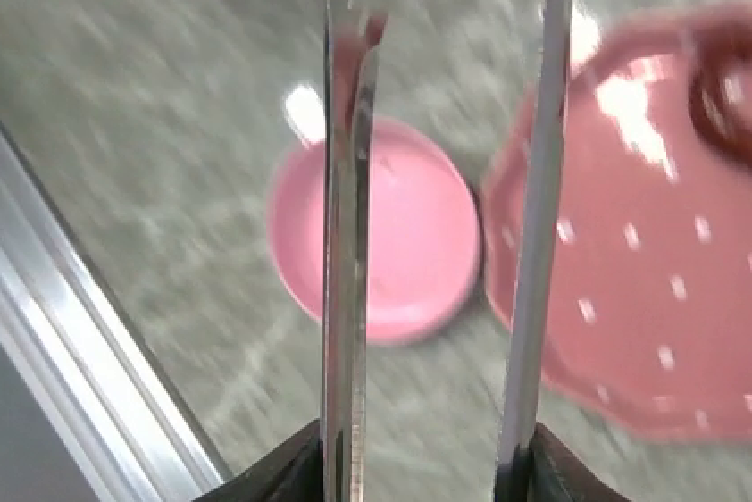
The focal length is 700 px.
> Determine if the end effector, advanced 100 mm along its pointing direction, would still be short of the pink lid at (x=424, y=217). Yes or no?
Yes
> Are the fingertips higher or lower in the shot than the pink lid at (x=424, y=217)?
Lower
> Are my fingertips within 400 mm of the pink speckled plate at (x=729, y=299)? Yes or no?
Yes
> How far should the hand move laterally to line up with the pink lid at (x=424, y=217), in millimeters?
10 mm to the left
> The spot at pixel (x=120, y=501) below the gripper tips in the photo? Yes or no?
Yes
